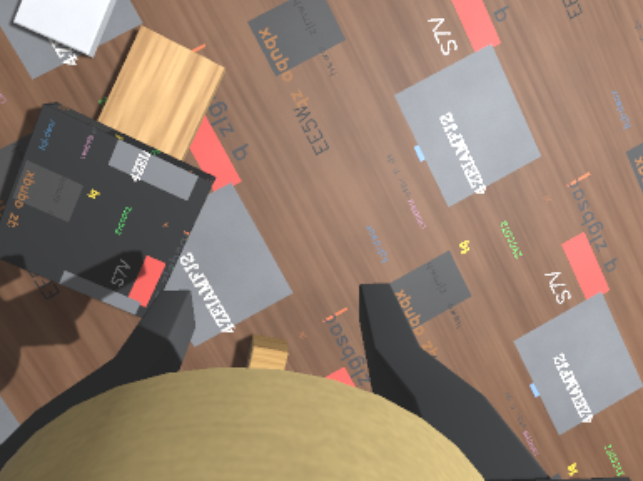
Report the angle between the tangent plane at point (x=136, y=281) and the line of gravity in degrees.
81°
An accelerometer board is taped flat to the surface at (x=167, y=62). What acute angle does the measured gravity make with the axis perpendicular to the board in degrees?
0°
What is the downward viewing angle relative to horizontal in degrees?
77°
